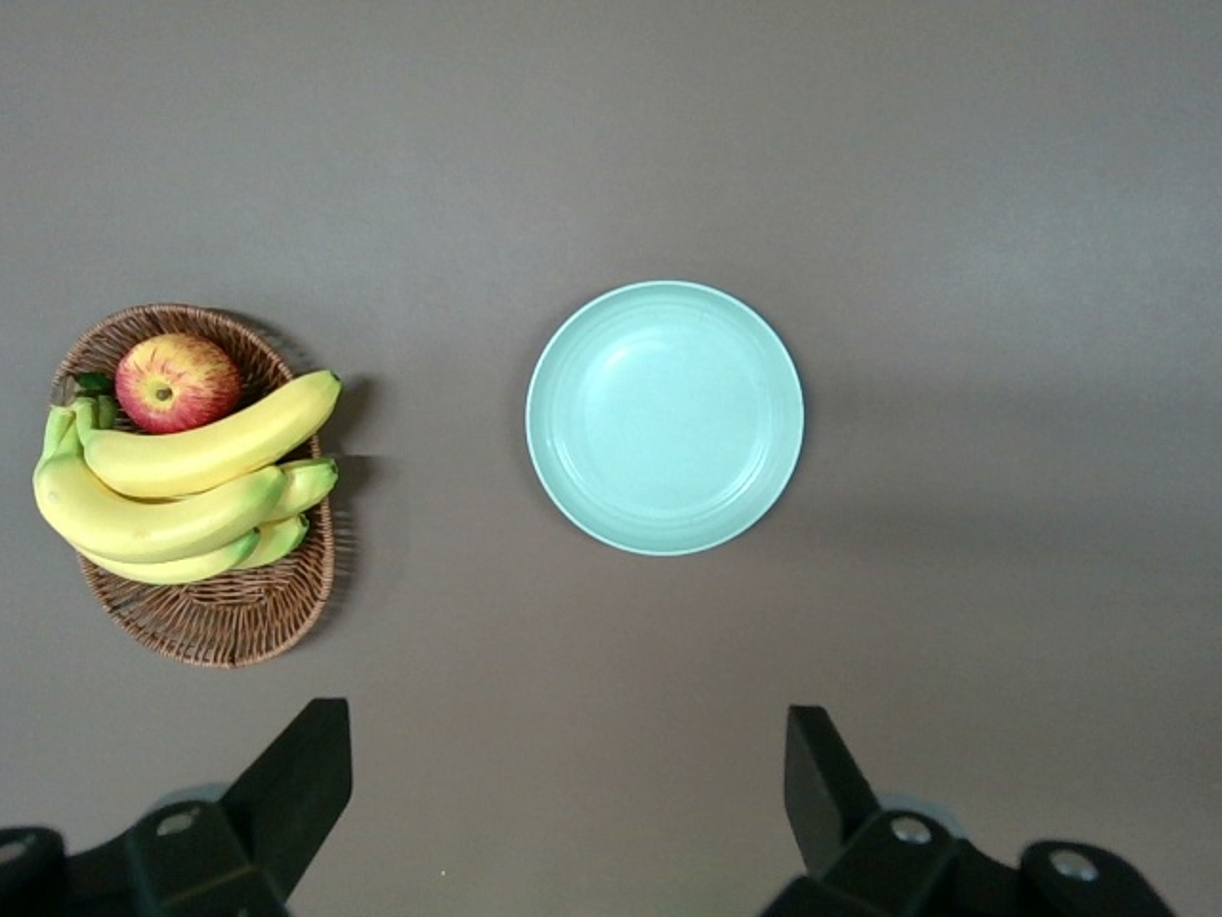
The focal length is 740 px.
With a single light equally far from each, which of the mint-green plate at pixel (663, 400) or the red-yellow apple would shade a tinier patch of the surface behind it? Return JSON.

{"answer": "the red-yellow apple"}

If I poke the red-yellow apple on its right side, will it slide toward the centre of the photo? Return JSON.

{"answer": "no"}

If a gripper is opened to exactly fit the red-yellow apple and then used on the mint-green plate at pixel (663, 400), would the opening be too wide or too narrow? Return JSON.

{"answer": "too narrow"}

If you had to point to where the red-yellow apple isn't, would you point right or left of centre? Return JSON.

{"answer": "right"}

